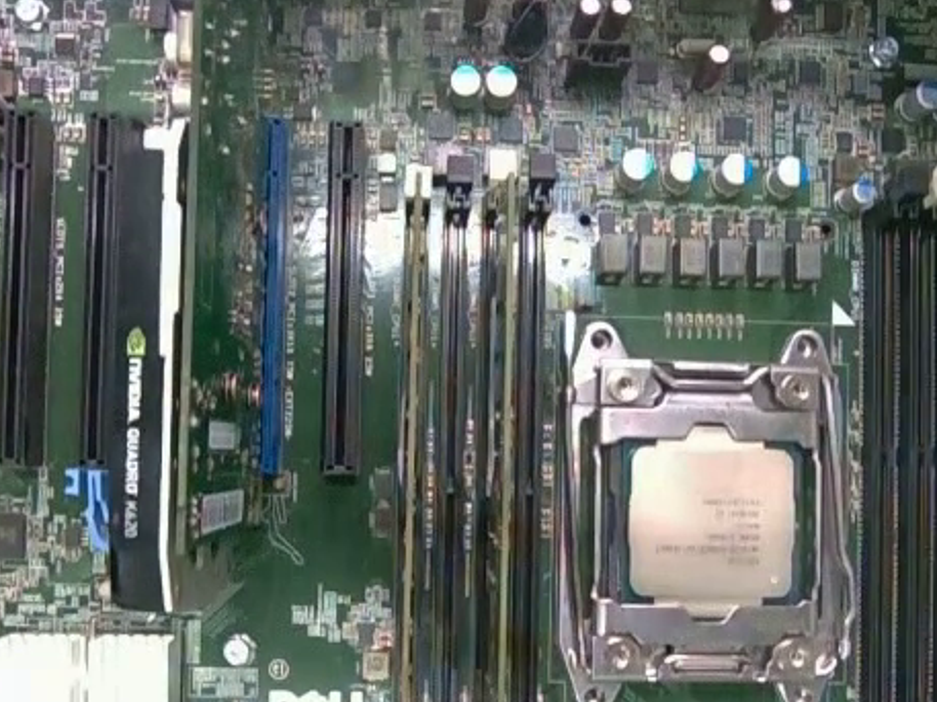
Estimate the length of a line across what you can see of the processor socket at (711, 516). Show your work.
True size: about 7.6 cm
Edge pixels: (558, 516), (845, 516)
Apparent size = 845 - 558 = 287 px
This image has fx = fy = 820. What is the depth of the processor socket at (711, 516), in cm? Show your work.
Distance = focal length * true size / apparent size = 820 * 7.6 / 287 = 21.7 cm
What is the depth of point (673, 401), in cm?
21.1
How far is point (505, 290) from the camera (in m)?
0.214
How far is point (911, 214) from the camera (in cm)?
20.6
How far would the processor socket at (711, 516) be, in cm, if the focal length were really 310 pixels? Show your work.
Distance = focal length * true size / apparent size = 310 * 7.6 / 287 = 8.2 cm
